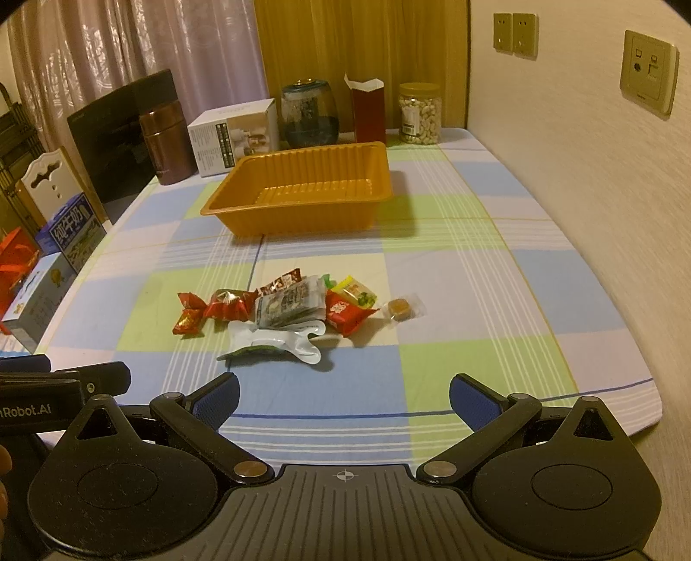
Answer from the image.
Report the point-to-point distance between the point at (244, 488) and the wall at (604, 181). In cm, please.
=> 47.1cm.
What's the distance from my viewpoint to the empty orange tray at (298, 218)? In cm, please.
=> 43.0cm.
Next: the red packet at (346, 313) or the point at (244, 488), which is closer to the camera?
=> The point at (244, 488).
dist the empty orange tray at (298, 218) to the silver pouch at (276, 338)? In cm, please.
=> 19.4cm.
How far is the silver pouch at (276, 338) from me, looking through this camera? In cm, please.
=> 30.5cm.
